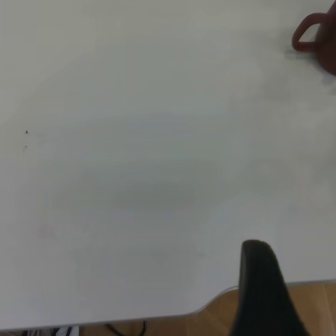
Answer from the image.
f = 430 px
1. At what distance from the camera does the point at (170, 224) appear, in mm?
493
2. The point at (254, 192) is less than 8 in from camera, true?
no
